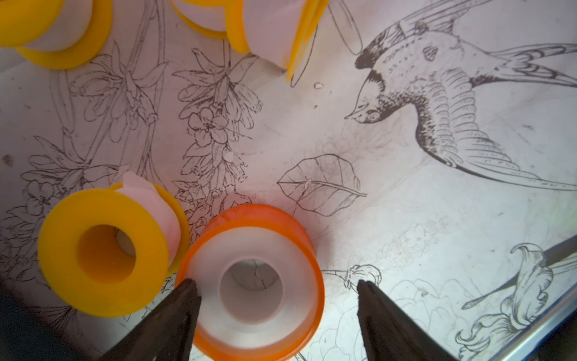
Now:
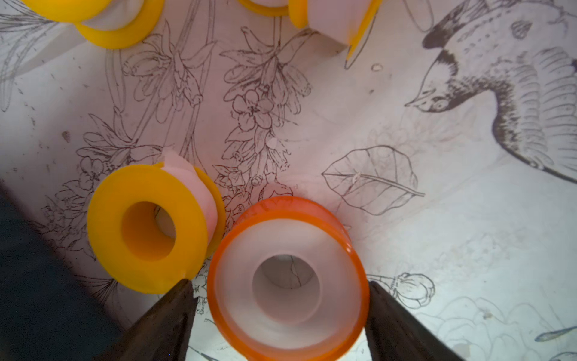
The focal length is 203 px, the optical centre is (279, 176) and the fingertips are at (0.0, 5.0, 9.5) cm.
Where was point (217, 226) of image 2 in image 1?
[180, 240]
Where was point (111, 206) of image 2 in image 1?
[64, 232]
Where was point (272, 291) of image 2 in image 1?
[242, 295]
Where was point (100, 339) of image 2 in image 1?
out of view
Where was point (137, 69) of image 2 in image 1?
[86, 89]
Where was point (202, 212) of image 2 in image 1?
[161, 230]
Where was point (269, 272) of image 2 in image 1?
[236, 278]
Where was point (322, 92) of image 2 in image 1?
[271, 108]
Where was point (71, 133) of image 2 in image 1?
[14, 157]
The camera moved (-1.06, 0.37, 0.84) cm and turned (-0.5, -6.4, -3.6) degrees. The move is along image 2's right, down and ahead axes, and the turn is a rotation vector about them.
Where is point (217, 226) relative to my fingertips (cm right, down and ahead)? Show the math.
In image 1: (180, 240)
Lens distortion: small
With the camera's turn undone = (180, 240) rotated by (0.5, 6.4, 3.6) degrees = (203, 230)
Parallax in x = 203 − 217 = -14 px
Pixels from centre = 203 − 279 = -76 px
Depth = (focal length × move right − pixels from centre × move ahead) / parallax = (203 × (-1.06) − (-76) × 0.84) / (-14) = (-215.18 − (-63.84)) / (-14) = -151.34 / (-14) = 10.8 cm
Right of the camera ≈ -3.3 cm
Down from the camera ≈ 2.5 cm
Offset = (right, down, depth) − fingertips = (-3.3, 2.5, 10.8) − (0.0, 5.0, 9.5) = (-3.3, -2.5, 1.3) cm
Would the fingertips close on that exact spot? no
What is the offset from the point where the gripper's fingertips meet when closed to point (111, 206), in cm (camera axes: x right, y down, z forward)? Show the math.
In image 1: (64, 232)
Lens distortion: small
With the camera's turn undone = (64, 232) rotated by (0.5, 6.4, 3.6) degrees = (105, 213)
Parallax in y = 213 − 206 = 7 px, too small to triangulate
Depth by eye ≈ 9.1 cm
Right of the camera ≈ -7.6 cm
Down from the camera ≈ 1.2 cm
Offset = (right, down, depth) − fingertips = (-7.6, 1.2, 9.1) − (0.0, 5.0, 9.5) = (-7.6, -3.8, -0.4) cm
Would the fingertips close on that exact spot? no
